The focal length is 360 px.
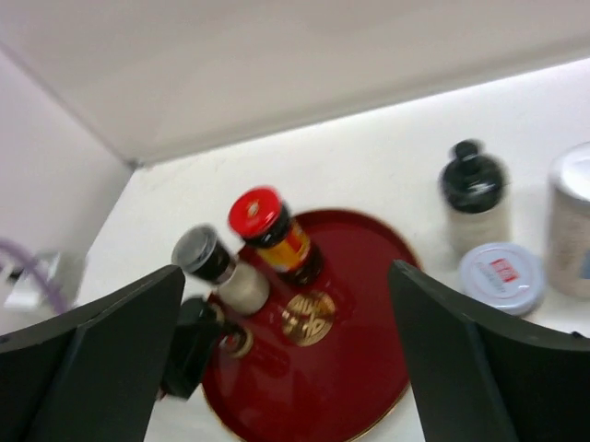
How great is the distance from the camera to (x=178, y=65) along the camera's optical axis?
674 mm

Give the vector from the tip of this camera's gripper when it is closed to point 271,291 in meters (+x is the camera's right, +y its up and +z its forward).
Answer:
(-0.029, -0.073, 0.347)

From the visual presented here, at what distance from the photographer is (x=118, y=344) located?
0.096 meters

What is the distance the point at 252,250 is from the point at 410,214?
0.230 meters

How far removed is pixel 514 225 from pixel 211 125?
622 mm

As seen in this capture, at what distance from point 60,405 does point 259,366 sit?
1.277 ft

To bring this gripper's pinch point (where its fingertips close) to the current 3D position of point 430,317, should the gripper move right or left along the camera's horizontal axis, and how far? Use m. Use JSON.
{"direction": "right", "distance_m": 0.043}

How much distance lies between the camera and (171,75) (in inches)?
27.41

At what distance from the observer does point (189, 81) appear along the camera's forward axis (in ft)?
2.299

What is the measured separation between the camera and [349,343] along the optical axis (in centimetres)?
40.5

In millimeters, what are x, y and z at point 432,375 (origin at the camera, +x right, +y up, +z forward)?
(38, -43, 101)

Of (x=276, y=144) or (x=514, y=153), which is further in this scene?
(x=276, y=144)

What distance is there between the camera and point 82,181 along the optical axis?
86.4 cm

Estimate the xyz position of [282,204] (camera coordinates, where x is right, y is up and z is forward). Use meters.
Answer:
(-0.015, 0.021, 0.393)

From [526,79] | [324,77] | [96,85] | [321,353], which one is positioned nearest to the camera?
[321,353]

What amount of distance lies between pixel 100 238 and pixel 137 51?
0.396 metres

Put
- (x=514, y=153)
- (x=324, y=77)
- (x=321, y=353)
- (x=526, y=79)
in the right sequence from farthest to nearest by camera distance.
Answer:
1. (x=324, y=77)
2. (x=526, y=79)
3. (x=514, y=153)
4. (x=321, y=353)

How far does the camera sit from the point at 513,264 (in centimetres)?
28.7

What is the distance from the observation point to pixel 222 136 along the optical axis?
0.819m

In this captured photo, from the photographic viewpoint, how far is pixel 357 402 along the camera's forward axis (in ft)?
1.196

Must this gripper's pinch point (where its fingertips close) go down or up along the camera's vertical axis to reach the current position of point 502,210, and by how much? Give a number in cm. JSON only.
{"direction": "up", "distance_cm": 3.2}

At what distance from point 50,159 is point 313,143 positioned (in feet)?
1.971

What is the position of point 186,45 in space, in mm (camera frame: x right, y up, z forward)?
(-194, 315, 633)

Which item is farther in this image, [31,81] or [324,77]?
[31,81]

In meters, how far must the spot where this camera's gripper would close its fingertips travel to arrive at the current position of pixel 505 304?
0.210

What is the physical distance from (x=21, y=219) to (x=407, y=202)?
0.760 metres

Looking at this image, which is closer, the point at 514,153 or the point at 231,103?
the point at 514,153
